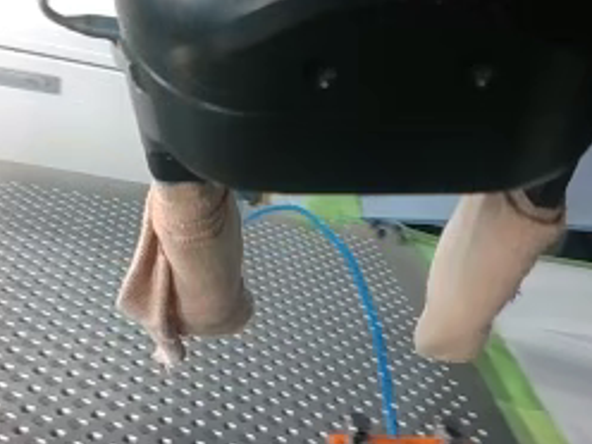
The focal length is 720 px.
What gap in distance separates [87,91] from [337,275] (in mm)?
637

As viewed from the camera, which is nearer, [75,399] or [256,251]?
[75,399]

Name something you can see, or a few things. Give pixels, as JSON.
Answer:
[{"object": "orange-banded clip", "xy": [390, 442]}]

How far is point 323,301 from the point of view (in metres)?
0.641

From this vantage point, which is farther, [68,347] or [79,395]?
[68,347]

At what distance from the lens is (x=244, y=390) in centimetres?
48.7

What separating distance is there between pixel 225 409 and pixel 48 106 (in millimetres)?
834

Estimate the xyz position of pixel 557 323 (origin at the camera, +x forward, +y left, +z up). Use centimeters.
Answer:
(72.2, -26.2, -10.2)

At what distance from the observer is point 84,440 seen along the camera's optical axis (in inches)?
16.07

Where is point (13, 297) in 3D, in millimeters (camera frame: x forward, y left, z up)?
(538, 210, -56)

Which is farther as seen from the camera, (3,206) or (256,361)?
(3,206)

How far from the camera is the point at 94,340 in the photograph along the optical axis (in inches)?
19.92

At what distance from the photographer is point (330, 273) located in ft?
2.312

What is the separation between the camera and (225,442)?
1.415 feet

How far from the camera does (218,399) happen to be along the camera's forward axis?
0.471 m

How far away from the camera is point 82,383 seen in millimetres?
460

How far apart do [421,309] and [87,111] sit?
2.349ft

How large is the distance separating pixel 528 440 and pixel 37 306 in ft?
1.207
